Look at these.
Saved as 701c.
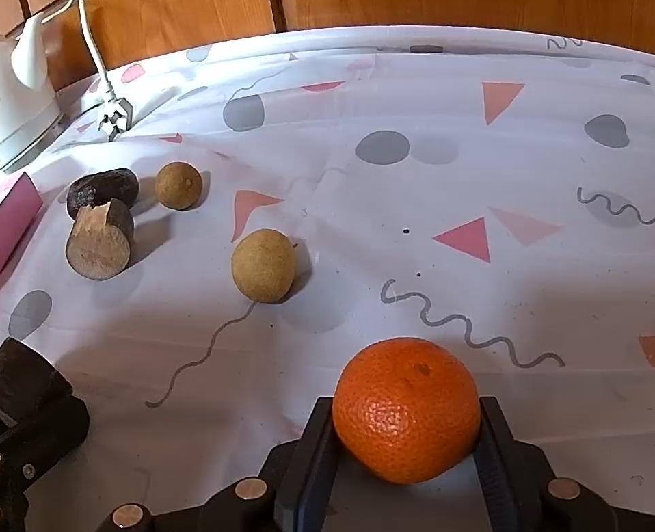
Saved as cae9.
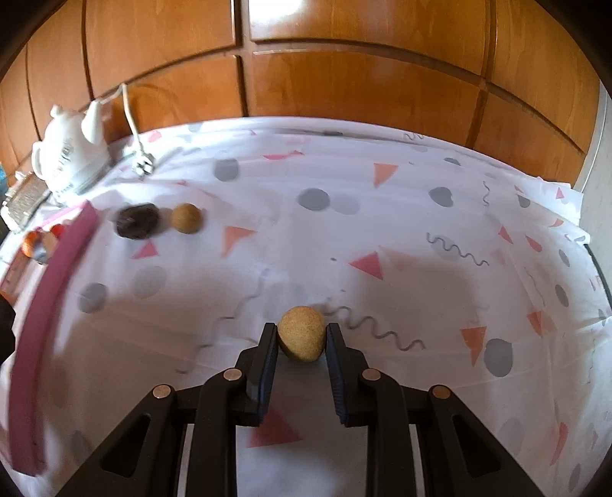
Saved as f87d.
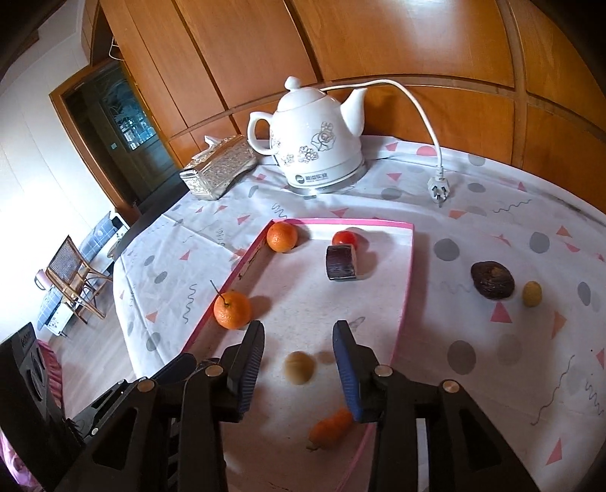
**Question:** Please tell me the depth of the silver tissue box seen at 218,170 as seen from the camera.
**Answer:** Estimated at 49.1cm.

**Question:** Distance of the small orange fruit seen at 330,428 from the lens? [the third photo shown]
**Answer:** Roughly 13.2cm.

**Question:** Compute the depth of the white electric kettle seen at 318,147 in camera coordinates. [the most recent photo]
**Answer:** Close to 31.1cm.

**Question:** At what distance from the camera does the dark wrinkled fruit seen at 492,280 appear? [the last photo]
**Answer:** Maybe 15.2cm.

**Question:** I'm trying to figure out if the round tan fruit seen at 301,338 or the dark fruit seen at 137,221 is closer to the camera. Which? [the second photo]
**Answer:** Looks like the round tan fruit.

